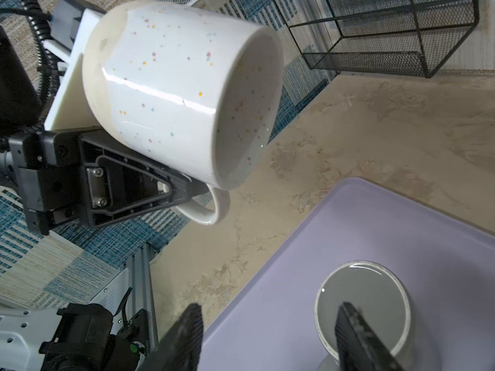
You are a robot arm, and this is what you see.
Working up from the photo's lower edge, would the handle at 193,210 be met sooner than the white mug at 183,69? yes
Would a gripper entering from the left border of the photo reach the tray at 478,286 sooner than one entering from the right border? no
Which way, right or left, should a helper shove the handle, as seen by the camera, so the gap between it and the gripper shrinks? right
